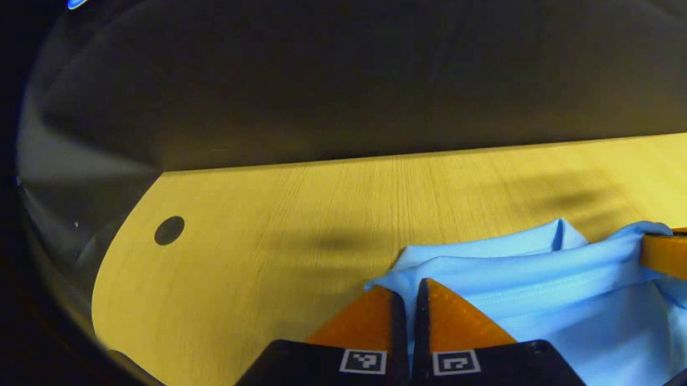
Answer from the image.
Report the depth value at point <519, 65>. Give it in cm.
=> ~15.6cm
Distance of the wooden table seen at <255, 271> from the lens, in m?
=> ~0.212m
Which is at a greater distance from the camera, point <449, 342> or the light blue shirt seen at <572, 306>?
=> the light blue shirt seen at <572, 306>
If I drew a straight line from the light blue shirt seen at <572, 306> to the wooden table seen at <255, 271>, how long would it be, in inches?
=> ~9.9in
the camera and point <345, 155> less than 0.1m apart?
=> no
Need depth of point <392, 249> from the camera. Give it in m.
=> ~0.201m
